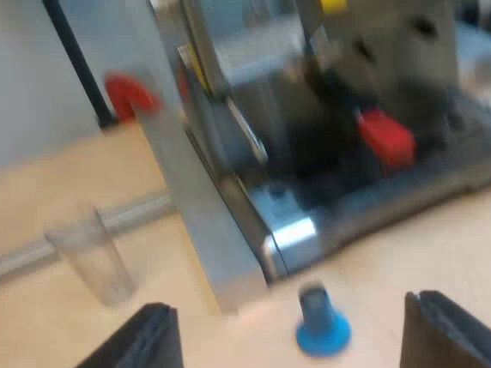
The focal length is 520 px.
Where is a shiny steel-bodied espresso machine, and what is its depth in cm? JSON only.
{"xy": [281, 158], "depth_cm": 60.1}
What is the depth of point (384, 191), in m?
0.531
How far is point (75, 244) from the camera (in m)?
0.483
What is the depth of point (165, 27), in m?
0.471
